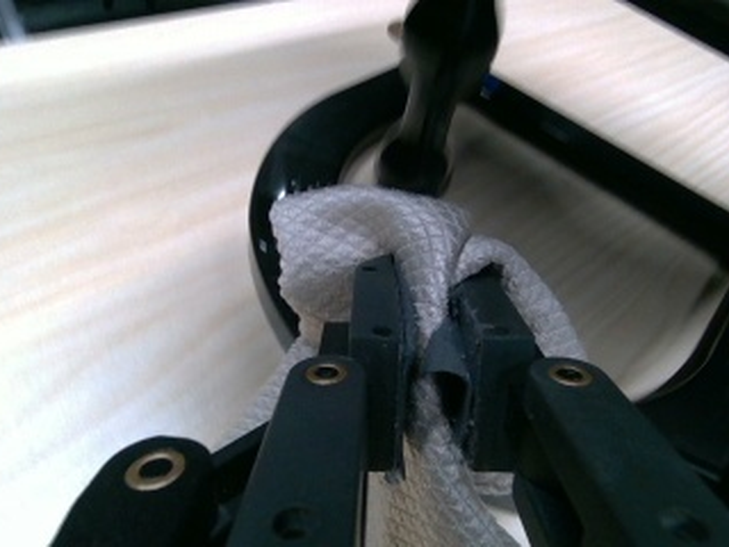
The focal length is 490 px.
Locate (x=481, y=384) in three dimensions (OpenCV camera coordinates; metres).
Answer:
(0.019, 0.018, 0.078)

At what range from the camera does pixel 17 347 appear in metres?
0.18

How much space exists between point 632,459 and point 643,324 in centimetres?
19.5

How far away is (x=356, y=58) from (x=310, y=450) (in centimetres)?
32.9

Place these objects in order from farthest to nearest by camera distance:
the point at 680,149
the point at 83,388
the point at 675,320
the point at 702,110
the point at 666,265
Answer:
1. the point at 702,110
2. the point at 680,149
3. the point at 666,265
4. the point at 675,320
5. the point at 83,388

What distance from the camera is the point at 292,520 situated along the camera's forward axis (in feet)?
0.16

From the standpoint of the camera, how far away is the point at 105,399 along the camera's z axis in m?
0.17

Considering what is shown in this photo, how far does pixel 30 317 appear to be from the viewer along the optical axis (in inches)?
7.32

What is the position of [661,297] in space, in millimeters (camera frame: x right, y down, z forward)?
(145, 12, 236)

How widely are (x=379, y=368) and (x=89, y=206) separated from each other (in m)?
0.20

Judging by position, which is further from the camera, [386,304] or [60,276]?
[60,276]

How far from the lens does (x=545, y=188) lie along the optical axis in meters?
0.28

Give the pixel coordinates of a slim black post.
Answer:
(436, 85)

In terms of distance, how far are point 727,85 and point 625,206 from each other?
0.739 ft

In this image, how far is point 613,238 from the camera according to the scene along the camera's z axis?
0.26m

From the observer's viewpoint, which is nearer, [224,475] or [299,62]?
[224,475]

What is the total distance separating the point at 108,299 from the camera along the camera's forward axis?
0.20 metres

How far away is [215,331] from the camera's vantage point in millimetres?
193
